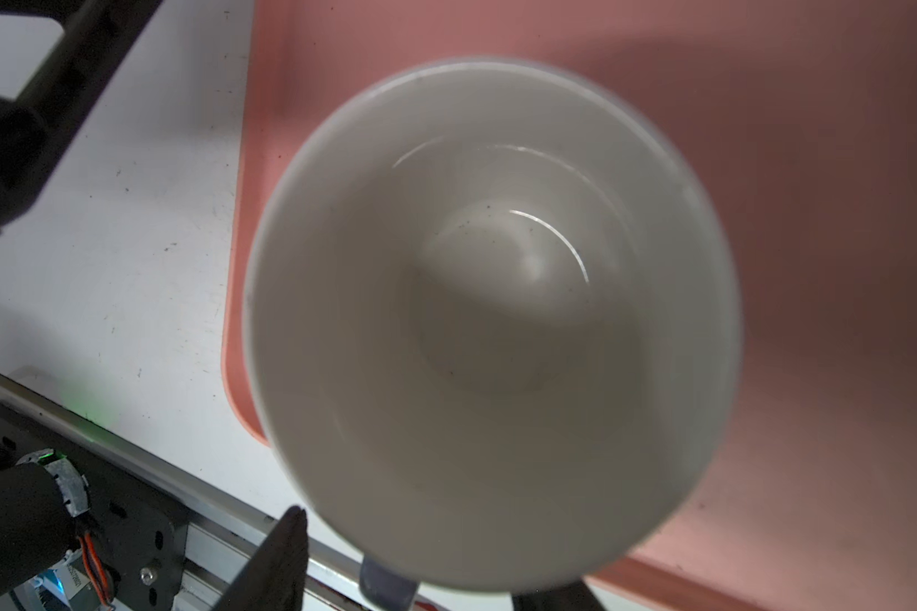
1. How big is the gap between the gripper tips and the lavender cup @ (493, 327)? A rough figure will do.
about 7 centimetres
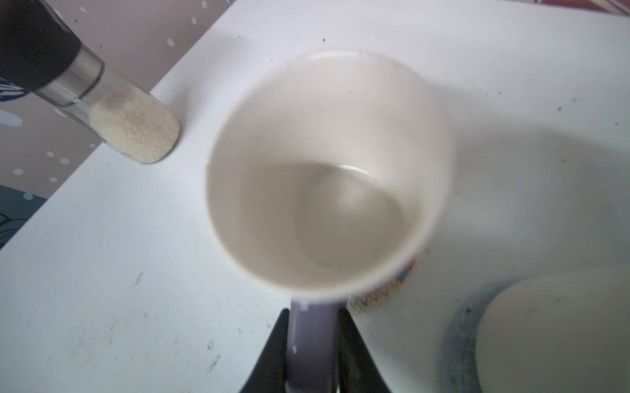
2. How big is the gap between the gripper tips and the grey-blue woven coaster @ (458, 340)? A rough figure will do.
about 8 centimetres
